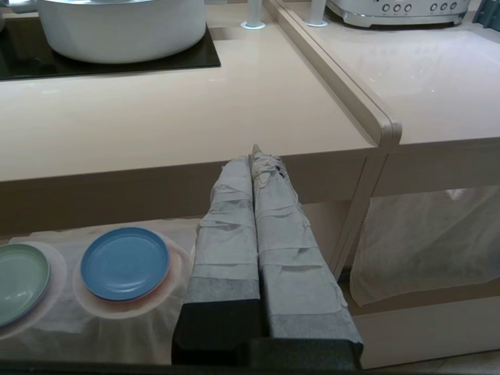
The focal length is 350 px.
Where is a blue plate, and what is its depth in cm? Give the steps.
Location: (124, 263)
Opposite edges: (85, 284), (165, 244)
Size in the image = sqrt((165 - 85)^2 + (284 - 244)^2) = 89 px
Real size: about 18.8 cm
Depth = focal length * real size / size in the image = 350 * 18.8 / 89 = 73.9 cm
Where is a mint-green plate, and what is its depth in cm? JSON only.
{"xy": [0, 285], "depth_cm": 73.9}
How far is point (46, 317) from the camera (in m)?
0.695
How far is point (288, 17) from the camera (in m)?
0.739
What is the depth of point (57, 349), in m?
0.683
